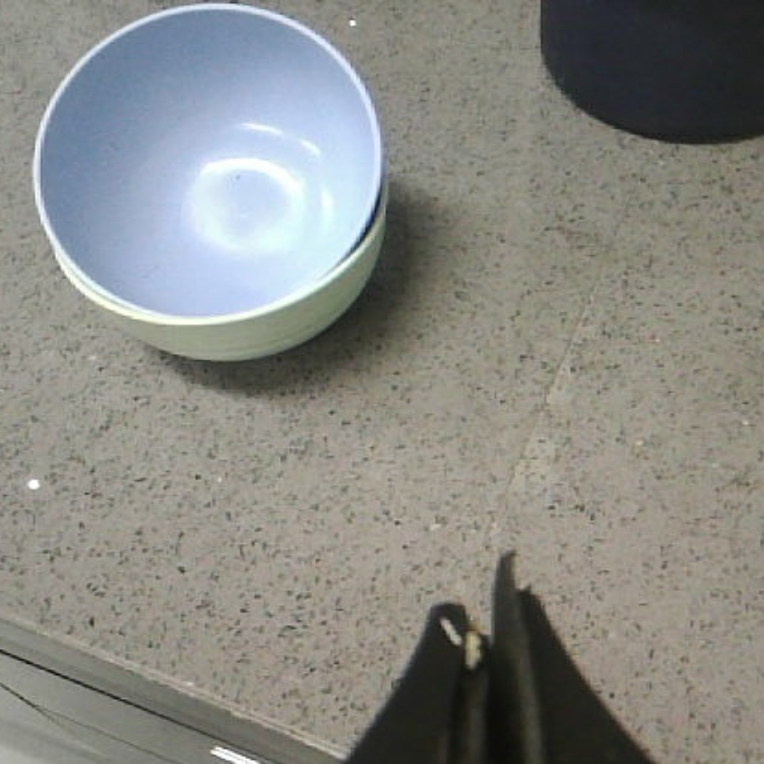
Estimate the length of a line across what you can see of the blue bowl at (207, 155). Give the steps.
Actual size ≈ 13.3 cm
Edges: (34, 160), (382, 160)
Size in the image = 382 - 34 = 348 px
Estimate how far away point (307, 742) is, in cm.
30.1
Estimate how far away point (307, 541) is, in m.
0.34
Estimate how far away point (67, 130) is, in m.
0.36
